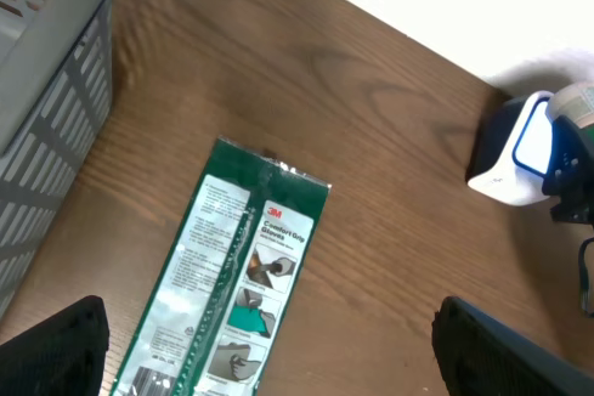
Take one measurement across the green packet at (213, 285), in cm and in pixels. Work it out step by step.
Real size ≈ 13.6 cm
Opposite edges: (164, 265), (284, 314)
Size in the image = √((284 − 164)² + (314 − 265)²) = 130 px
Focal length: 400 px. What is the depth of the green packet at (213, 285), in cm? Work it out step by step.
Depth = focal length × real size / size in the image = 400 × 13.6 / 130 = 41.8 cm
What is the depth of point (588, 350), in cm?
52.1
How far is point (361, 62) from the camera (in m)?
0.504
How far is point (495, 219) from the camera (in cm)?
51.7
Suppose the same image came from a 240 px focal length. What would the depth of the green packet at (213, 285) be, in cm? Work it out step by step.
Depth = focal length × real size / size in the image = 240 × 13.6 / 130 = 25.1 cm
